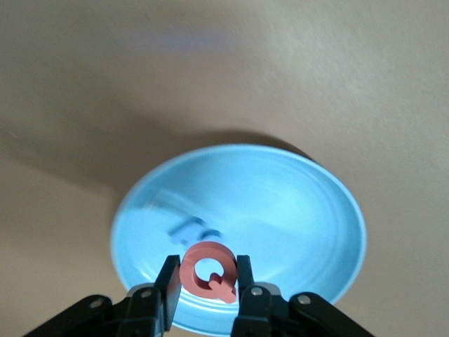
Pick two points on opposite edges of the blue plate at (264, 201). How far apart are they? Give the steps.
Physical size: about 17.6 cm
Opposite edges: (117, 212), (364, 228)
Apparent size = sqrt((364 - 117)^2 + (228 - 212)^2) = 248 px
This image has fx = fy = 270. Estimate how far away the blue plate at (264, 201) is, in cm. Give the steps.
Depth = focal length * physical size / apparent size = 270 * 17.6 / 248 = 19.2 cm
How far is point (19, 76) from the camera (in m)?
0.172
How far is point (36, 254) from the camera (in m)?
0.239
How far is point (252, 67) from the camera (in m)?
0.171
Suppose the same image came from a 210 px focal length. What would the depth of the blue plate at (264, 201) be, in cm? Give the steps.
Depth = focal length * physical size / apparent size = 210 * 17.6 / 248 = 14.9 cm
